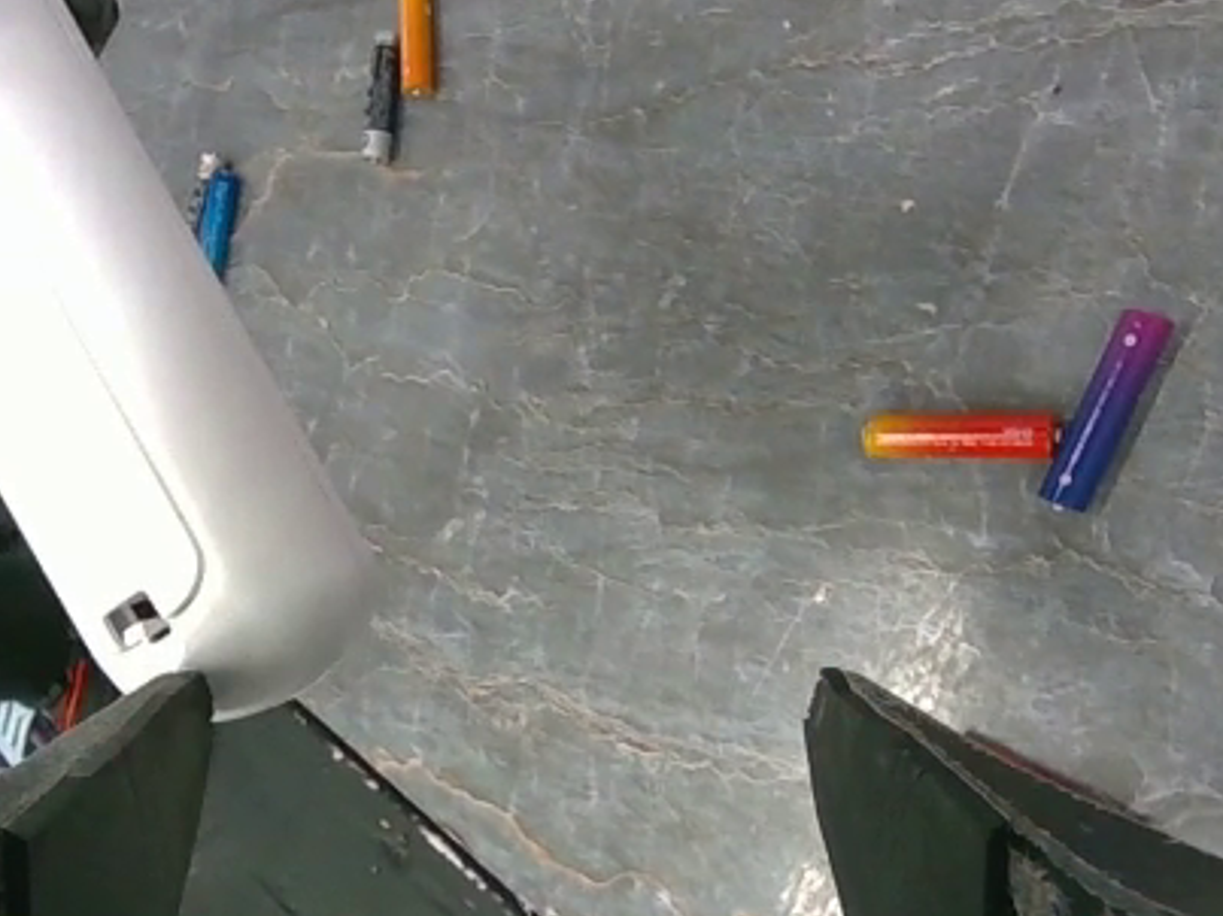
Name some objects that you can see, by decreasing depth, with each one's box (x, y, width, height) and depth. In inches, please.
1. blue battery: [197, 161, 46, 118]; 17.8 in
2. orange battery: [862, 413, 200, 48]; 10.4 in
3. purple battery: [1038, 309, 136, 204]; 9.7 in

